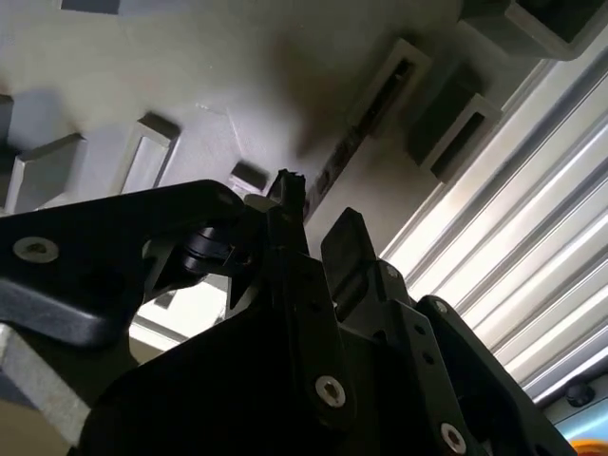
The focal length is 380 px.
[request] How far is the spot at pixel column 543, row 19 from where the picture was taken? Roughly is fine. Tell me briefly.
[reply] 5 inches, roughly.
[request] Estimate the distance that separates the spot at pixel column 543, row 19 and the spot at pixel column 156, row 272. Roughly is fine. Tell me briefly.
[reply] Around 6 inches.
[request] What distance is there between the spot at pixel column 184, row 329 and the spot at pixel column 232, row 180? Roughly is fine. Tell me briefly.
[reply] About 5 inches apart.
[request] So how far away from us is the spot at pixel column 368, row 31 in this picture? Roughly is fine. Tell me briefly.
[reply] The spot at pixel column 368, row 31 sits about 6 inches away.
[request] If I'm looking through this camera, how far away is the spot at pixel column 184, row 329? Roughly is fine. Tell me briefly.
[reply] Around 10 inches.
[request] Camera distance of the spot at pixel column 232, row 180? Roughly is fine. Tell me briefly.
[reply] Roughly 7 inches from the viewpoint.
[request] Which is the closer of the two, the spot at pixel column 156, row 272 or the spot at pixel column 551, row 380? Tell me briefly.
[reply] The spot at pixel column 156, row 272 is nearer.
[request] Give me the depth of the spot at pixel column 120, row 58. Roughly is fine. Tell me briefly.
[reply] Approximately 6 inches.
